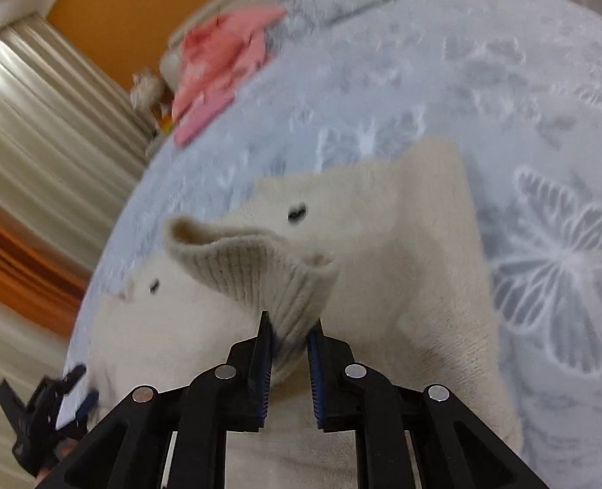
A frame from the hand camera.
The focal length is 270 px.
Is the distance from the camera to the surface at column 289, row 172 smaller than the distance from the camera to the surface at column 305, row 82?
Yep.
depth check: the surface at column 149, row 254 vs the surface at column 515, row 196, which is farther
The surface at column 149, row 254.
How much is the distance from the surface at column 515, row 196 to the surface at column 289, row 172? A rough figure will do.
9 inches.
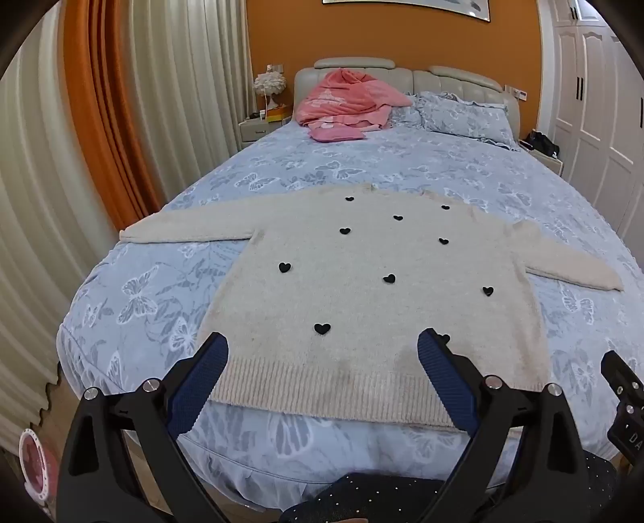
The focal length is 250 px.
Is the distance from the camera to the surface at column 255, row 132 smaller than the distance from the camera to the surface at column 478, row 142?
Nope.
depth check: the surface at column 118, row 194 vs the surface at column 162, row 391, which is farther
The surface at column 118, row 194.
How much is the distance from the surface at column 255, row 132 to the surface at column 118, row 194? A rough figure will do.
50 inches.
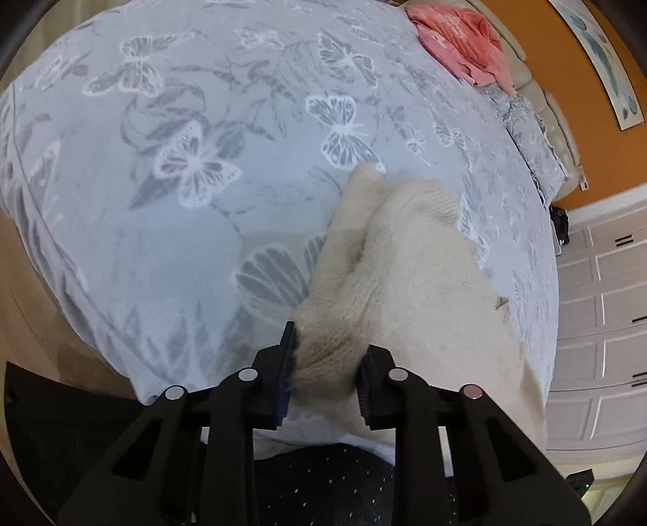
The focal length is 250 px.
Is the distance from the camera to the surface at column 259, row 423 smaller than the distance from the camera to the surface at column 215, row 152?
Yep.
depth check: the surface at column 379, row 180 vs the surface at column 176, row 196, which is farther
The surface at column 379, row 180.
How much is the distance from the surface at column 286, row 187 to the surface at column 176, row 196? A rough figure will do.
3 inches.
